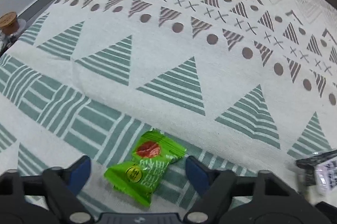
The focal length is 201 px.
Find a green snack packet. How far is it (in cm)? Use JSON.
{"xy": [146, 164], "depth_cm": 14.9}
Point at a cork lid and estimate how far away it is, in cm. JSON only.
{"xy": [6, 22], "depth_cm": 85.9}
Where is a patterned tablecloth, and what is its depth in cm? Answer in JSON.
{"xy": [114, 61], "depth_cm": 22.6}
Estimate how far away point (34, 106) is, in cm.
21.1
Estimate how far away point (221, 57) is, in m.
0.215
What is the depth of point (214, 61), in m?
0.213
